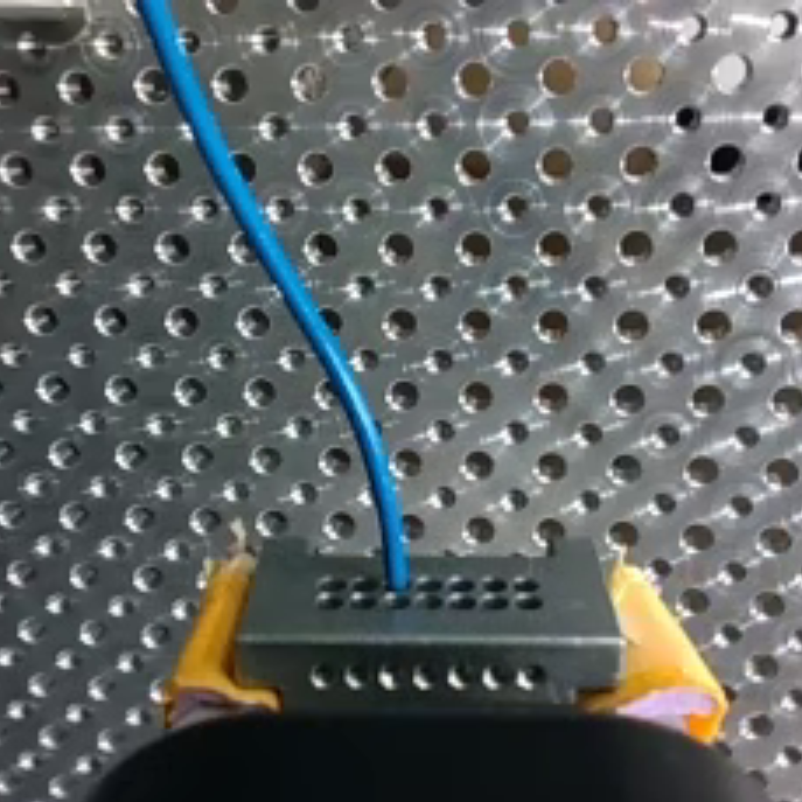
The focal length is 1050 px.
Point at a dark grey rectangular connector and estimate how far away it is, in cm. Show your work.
Location: (499, 632)
Opposite edges: (243, 625), (618, 625)
Size in the image = 618 - 243 = 375 px
Physical size ~ 4.0 cm
Depth = focal length * physical size / size in the image = 1050 * 4.0 / 375 = 11.2 cm
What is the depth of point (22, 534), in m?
0.318
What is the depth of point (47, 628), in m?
0.331
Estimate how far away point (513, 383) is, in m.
0.280
